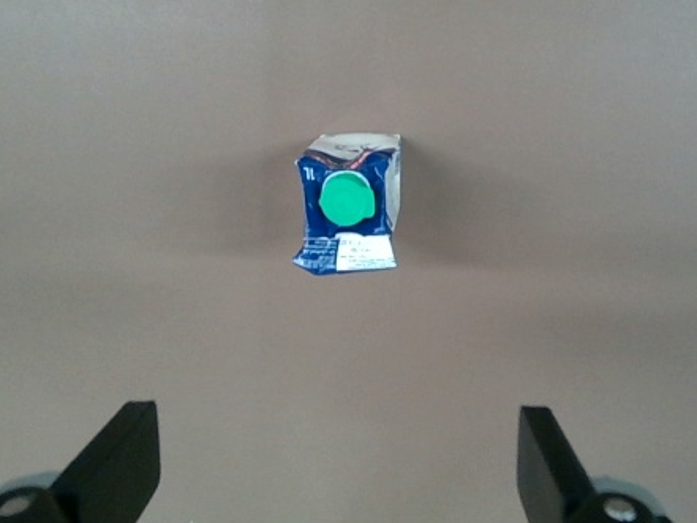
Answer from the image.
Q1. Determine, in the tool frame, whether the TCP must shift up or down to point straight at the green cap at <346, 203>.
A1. Go up.

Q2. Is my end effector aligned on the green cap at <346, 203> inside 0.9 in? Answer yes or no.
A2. No.

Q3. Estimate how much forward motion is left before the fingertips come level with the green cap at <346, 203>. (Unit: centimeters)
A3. Around 22.5 cm to go.

